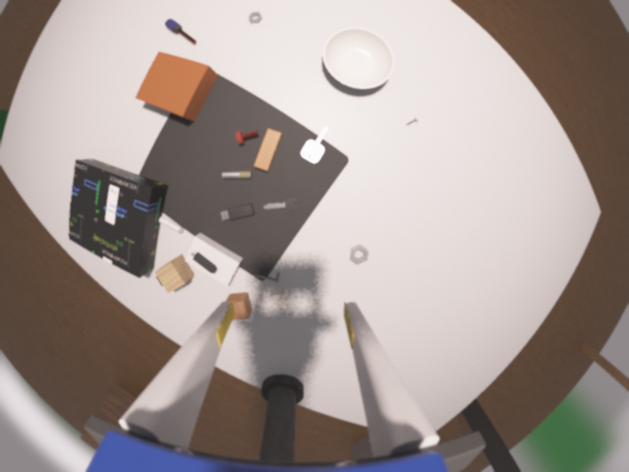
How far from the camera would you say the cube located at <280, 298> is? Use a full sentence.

The cube located at <280, 298> appears at a camera distance of 384 millimeters.

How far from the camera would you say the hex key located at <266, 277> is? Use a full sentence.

The hex key located at <266, 277> appears at a camera distance of 396 millimeters.

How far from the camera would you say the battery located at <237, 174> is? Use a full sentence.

The battery located at <237, 174> appears at a camera distance of 349 millimeters.

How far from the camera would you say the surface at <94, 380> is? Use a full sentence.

The surface at <94, 380> appears at a camera distance of 1336 millimeters.

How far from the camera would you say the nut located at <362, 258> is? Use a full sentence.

The nut located at <362, 258> appears at a camera distance of 389 millimeters.

